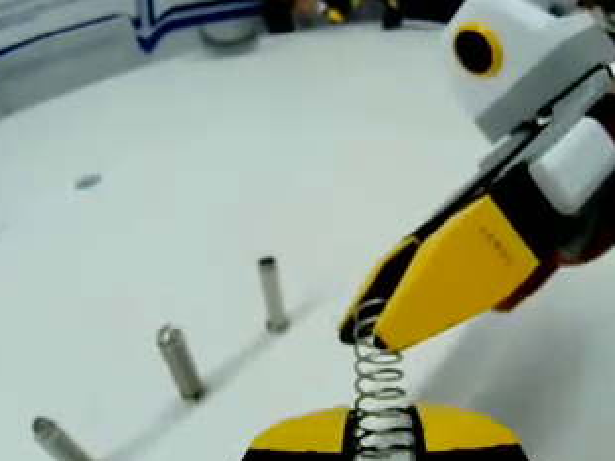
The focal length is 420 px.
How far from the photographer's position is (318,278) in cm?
32.2

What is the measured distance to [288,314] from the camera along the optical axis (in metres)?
0.294

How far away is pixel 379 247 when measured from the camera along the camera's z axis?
350 millimetres

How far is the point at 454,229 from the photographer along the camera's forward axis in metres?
0.113

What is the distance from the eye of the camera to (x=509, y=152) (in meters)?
0.173

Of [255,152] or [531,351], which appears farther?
[255,152]

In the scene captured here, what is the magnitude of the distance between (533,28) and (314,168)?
343mm

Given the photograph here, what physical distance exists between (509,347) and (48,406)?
1.039 ft

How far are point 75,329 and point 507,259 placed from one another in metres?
0.303

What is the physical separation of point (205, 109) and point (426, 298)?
0.639 m

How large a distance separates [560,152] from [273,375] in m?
0.208

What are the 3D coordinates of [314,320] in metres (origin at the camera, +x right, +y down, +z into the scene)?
(0.004, 0.063, 0.288)

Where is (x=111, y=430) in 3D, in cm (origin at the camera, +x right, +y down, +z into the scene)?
(-12.5, 12.2, 21.7)

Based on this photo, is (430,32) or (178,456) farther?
(430,32)

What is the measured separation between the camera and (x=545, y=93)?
0.498ft

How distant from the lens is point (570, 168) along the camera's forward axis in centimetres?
11.1

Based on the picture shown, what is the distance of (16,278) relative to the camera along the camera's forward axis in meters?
0.332

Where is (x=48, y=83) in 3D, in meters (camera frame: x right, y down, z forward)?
(-0.662, -0.348, 0.855)

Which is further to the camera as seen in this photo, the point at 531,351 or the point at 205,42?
the point at 205,42

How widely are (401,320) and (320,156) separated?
0.404 metres

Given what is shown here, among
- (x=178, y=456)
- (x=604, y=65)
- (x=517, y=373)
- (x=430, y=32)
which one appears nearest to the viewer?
(x=604, y=65)

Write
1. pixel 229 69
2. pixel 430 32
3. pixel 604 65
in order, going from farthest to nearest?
1. pixel 430 32
2. pixel 229 69
3. pixel 604 65

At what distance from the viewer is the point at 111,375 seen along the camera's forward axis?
252mm
